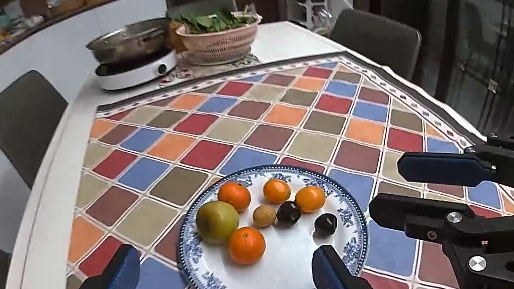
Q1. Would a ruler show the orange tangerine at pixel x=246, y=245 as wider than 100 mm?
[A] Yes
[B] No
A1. [B] No

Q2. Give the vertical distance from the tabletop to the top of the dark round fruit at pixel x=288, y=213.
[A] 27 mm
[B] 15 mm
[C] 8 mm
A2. [A] 27 mm

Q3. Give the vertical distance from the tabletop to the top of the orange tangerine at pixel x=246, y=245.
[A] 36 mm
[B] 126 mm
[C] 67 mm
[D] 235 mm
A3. [A] 36 mm

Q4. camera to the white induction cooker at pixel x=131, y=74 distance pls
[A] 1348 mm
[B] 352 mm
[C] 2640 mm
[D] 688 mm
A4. [D] 688 mm

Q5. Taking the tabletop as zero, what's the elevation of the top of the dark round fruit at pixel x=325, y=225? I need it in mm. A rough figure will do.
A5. 24 mm

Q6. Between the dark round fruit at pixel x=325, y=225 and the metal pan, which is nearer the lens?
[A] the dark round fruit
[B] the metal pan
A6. [A] the dark round fruit

